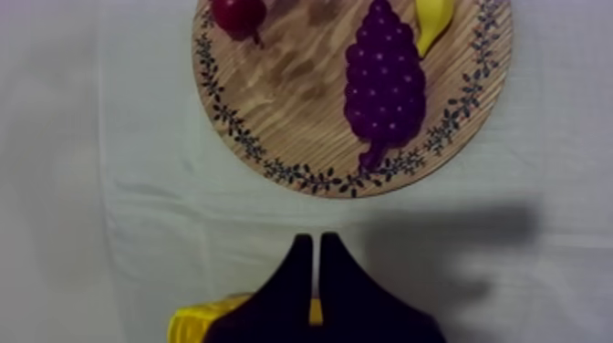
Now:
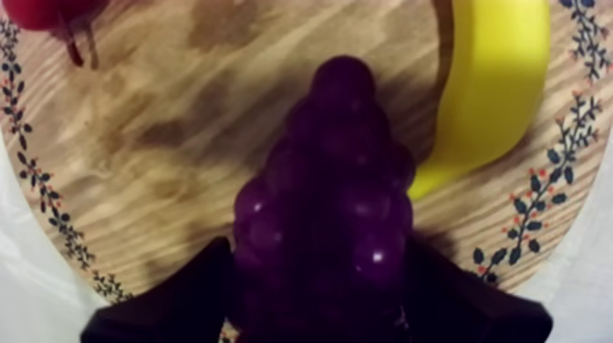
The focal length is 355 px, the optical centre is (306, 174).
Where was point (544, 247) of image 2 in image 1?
[501, 63]
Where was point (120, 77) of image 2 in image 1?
[278, 48]
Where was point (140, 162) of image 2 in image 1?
[293, 86]
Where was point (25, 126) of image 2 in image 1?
[220, 88]
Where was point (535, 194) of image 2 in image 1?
[480, 38]
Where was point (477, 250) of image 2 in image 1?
[464, 75]
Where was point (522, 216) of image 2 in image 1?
[479, 51]
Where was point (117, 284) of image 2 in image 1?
[280, 163]
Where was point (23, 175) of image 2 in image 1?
[216, 118]
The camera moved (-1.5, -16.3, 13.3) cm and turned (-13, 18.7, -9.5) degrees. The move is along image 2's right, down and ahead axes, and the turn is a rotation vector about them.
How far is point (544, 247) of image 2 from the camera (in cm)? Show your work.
Match in image 1: (501, 63)
Lens distortion: too large to triangulate
Depth ≈ 13.2 cm
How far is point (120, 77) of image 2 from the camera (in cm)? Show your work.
Match in image 1: (278, 48)
Lens distortion: too large to triangulate
Depth ≈ 14.6 cm
